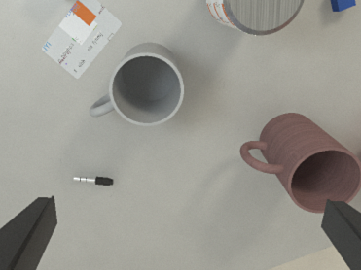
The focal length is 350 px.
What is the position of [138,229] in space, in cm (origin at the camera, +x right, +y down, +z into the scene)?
(-6.1, 13.7, 49.6)

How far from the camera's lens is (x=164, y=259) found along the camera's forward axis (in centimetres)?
51.7

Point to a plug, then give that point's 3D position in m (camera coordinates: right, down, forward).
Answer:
[96, 180], at (-0.111, 0.060, 0.454)

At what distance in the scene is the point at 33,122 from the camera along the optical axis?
0.432 meters

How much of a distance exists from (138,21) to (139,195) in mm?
228

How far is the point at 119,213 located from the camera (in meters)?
0.485

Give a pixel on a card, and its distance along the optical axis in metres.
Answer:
(82, 35), 0.397 metres

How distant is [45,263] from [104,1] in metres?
0.385

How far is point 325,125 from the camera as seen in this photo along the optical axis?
17.82 inches

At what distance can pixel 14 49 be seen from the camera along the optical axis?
0.399 m

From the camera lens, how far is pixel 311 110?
445 millimetres

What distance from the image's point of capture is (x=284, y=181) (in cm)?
36.2

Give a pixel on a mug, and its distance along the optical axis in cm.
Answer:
(144, 86), 41.9 cm

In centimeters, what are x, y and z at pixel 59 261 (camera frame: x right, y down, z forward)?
(-18.2, 19.1, 51.0)

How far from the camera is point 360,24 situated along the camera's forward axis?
411 millimetres
